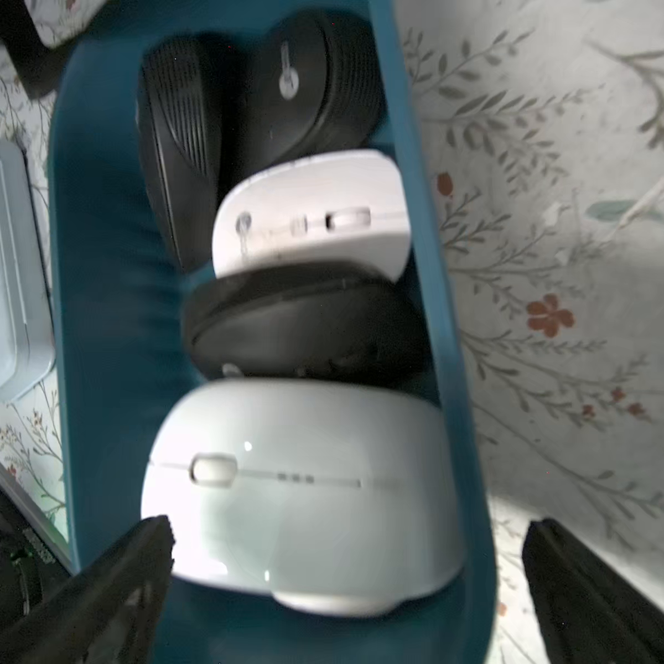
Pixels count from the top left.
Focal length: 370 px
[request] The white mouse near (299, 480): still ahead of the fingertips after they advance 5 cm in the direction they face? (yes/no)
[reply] No
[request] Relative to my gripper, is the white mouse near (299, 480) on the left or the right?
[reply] left
